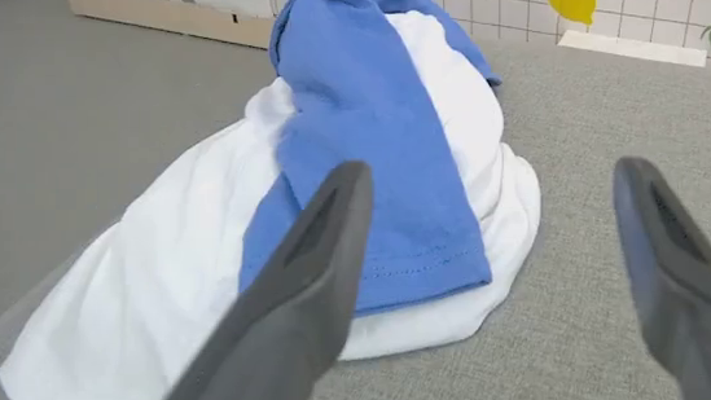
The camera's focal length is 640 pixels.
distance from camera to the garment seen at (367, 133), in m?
Around 0.281 metres
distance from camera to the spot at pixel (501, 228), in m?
Around 0.284 metres
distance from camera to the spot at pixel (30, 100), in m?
Around 1.311 metres
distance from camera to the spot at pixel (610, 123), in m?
Around 0.372 metres
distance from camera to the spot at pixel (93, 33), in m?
Around 1.514 metres
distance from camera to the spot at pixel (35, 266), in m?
Around 0.948 metres
